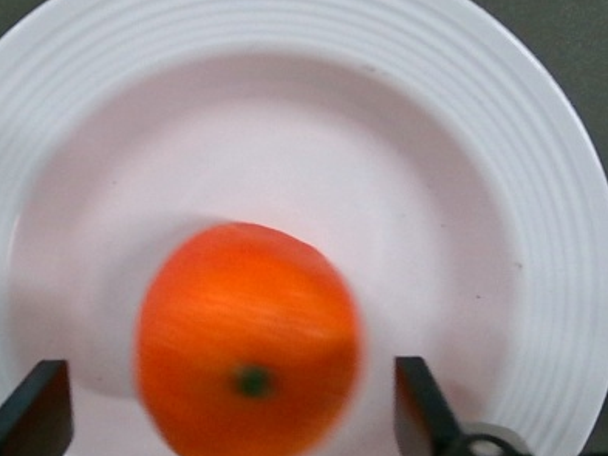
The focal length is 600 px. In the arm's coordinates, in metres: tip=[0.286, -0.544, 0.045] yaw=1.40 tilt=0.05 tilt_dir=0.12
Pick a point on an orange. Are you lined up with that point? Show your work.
Orange: at (248, 343)
Where the gripper would land: (234, 401)
Gap right in the image ~ 0.005 m
Gap up in the image ~ 0.023 m
Image right, in the arm's axes = (cos(yaw), sin(yaw)) = (cos(1.40), sin(1.40)) = (0.170, 0.985)
Image up, in the arm's axes = (-sin(yaw), cos(yaw)) = (-0.985, 0.170)
Move = gap right * image right + gap up * image up = 0.005 * (0.170, 0.985) + 0.023 * (-0.985, 0.170) = (-0.022, 0.009) m
Target = tip + move = (0.286, -0.544) + (-0.022, 0.009) = (0.264, -0.535) m
Length of the move = sqrt((-0.022)**2 + 0.009**2) = 0.024 m
Lined up (within 0.02 m)? 0.024 >= 0.02, so no
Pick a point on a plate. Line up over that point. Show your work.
Plate: at (20, 153)
Where the gripper would land: (234, 401)
Gap right in the image ~ -0.066 m
Gap up in the image ~ 0.067 m
Image right, in the arm's axes = (cos(yaw), sin(yaw)) = (cos(1.40), sin(1.40)) = (0.170, 0.985)
Image up, in the arm's axes = (-sin(yaw), cos(yaw)) = (-0.985, 0.170)
Move = gap right * image right + gap up * image up = -0.066 * (0.170, 0.985) + 0.067 * (-0.985, 0.170) = (-0.077, -0.054) m
Target = tip + move = (0.286, -0.544) + (-0.077, -0.054) = (0.209, -0.598) m
Length of the move = sqrt((-0.077)**2 + (-0.054)**2) = 0.094 m
Lined up already (within 0.02 m)? 0.094 >= 0.02, so no
